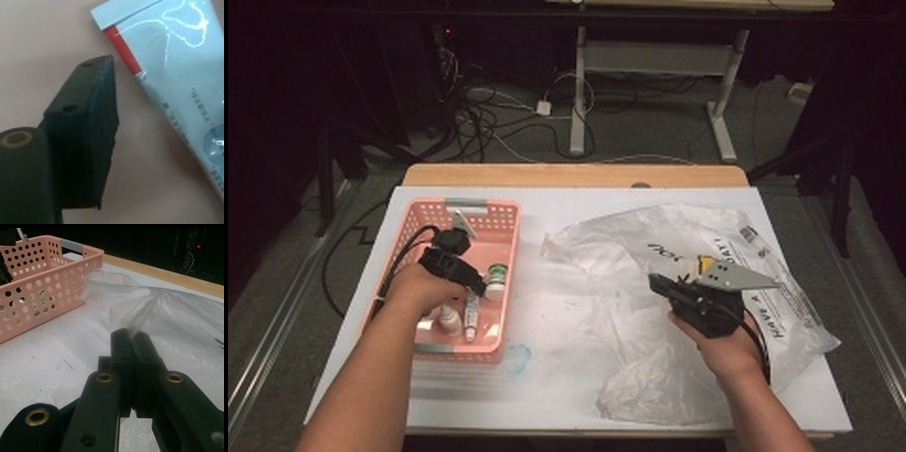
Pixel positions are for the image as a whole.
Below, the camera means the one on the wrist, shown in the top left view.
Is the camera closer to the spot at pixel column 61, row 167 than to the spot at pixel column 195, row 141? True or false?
true
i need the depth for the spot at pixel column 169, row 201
4.6 inches
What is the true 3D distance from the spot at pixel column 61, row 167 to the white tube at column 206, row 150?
1.7 inches
